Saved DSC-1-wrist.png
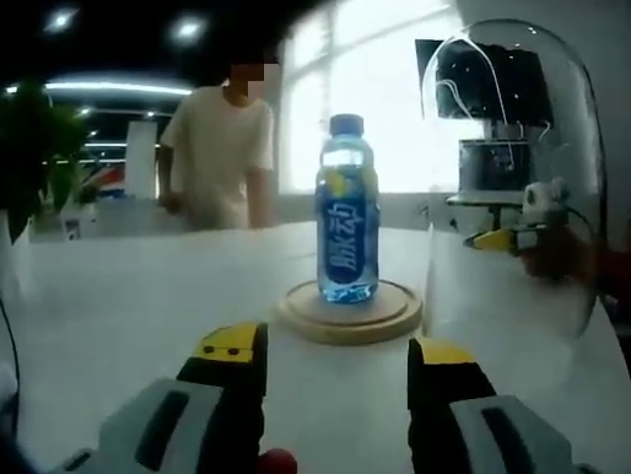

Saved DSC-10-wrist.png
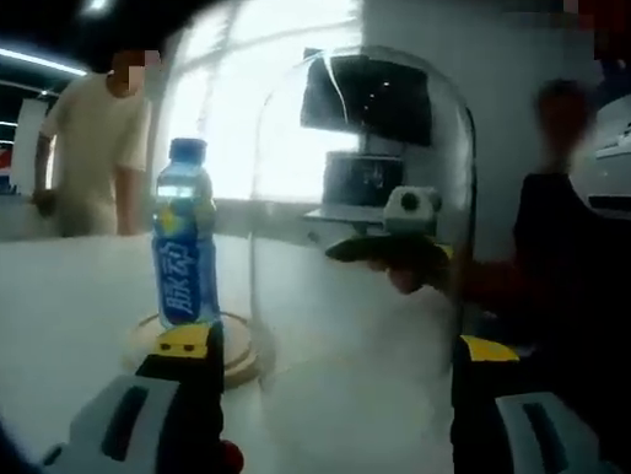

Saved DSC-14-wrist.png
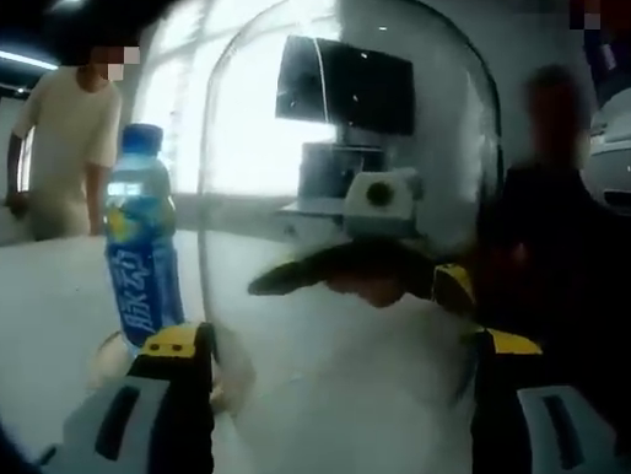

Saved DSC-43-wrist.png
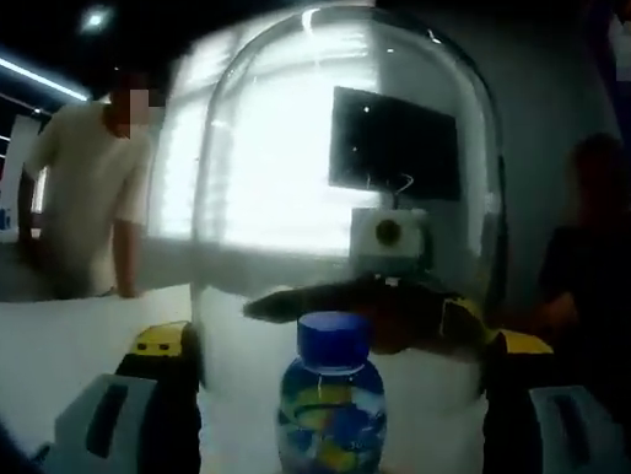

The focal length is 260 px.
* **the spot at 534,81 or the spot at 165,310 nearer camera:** the spot at 165,310
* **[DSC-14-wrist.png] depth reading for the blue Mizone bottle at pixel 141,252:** 17.1 centimeters
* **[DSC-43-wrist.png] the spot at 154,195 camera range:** 189.1 centimeters
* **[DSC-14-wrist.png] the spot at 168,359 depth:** 7.6 centimeters
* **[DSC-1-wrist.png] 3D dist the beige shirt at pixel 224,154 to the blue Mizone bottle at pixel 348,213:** 100.9 centimeters
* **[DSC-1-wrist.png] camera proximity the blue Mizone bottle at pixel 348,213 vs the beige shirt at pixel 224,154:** the blue Mizone bottle
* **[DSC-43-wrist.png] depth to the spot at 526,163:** 94.5 centimeters
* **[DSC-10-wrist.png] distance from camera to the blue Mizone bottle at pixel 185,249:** 22.4 centimeters
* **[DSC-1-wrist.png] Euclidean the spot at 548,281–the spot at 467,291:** 16.6 centimeters
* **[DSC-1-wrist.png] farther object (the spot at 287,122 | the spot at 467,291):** the spot at 287,122
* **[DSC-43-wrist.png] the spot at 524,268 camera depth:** 93.8 centimeters
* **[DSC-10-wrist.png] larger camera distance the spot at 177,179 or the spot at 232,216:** the spot at 232,216
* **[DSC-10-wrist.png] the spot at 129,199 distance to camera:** 90.0 centimeters
